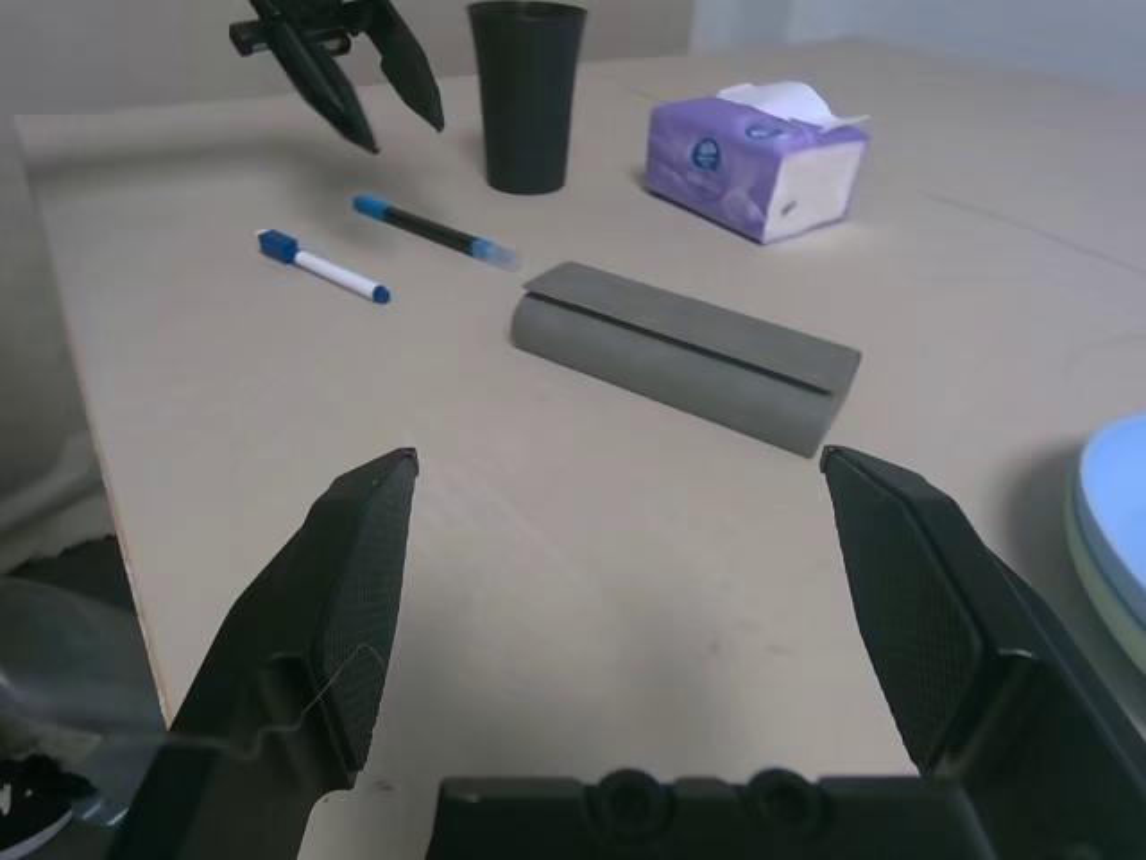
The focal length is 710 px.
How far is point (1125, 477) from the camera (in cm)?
27.1
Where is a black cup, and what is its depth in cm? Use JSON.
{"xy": [527, 43], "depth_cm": 45.8}
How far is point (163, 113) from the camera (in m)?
0.655
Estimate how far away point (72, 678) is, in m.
0.375
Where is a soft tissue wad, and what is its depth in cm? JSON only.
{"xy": [749, 156], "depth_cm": 45.7}
